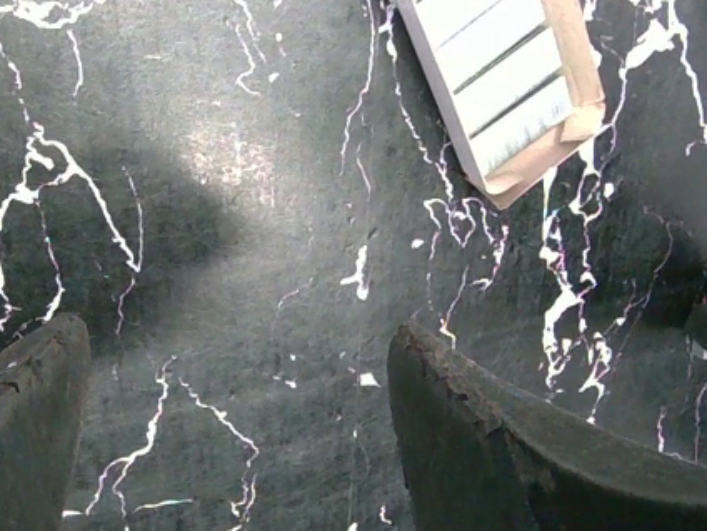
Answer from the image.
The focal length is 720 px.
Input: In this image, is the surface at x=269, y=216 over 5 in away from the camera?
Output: yes
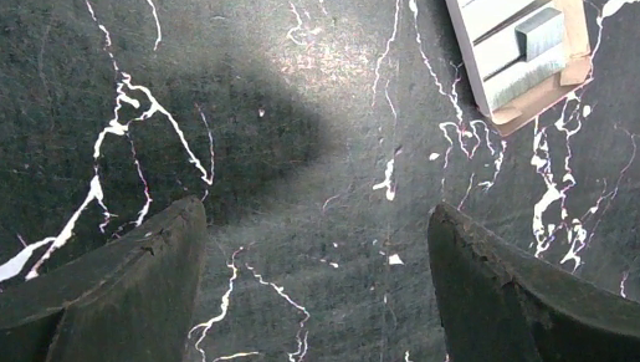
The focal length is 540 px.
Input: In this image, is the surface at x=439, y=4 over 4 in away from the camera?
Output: yes
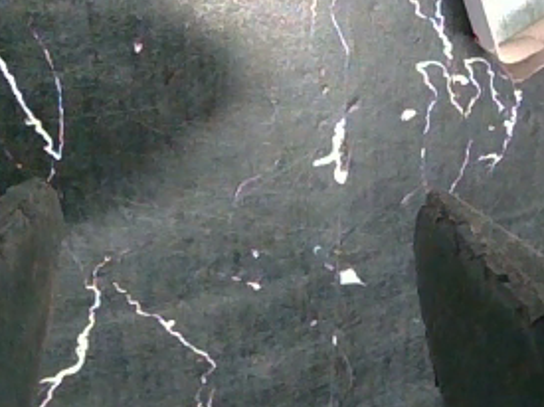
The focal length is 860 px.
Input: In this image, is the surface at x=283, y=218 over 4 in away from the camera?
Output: yes
